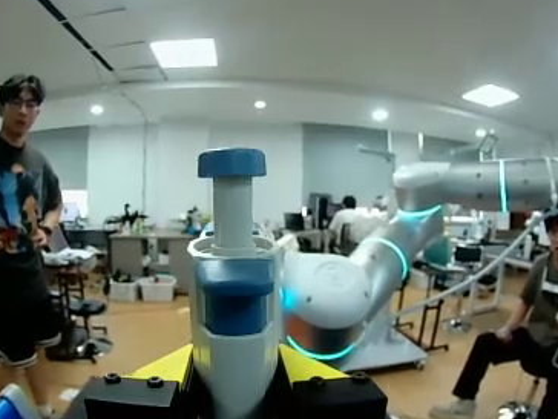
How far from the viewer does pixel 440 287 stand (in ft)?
14.166

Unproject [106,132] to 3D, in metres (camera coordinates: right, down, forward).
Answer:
(-2.904, -1.361, 4.912)

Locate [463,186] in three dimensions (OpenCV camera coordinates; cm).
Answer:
(36.5, -4.8, 56.7)

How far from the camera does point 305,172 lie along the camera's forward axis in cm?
558.2

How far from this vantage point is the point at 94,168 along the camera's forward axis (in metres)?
4.891

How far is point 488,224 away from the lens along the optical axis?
413.5 cm

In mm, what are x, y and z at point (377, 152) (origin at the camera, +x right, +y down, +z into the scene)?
(788, -448, 2474)

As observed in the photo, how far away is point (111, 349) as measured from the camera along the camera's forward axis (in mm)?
2174

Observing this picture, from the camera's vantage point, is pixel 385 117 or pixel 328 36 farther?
pixel 385 117

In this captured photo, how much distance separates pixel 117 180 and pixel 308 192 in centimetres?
326.5

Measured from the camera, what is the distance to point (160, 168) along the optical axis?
16.262ft

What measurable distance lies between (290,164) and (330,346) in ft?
17.168

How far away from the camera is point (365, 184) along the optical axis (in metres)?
5.788

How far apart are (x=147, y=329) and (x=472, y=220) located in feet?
16.025

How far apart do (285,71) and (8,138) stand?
3.039m

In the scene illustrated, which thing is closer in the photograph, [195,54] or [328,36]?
[328,36]

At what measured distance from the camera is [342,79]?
3.635 metres

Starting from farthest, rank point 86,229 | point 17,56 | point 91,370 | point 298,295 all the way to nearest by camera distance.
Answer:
point 86,229 > point 17,56 > point 91,370 > point 298,295

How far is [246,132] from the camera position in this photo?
5320mm

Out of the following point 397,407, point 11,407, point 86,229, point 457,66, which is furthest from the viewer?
point 86,229

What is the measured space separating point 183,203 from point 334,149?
2771mm

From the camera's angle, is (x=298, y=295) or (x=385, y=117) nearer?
(x=298, y=295)

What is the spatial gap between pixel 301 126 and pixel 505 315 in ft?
14.122
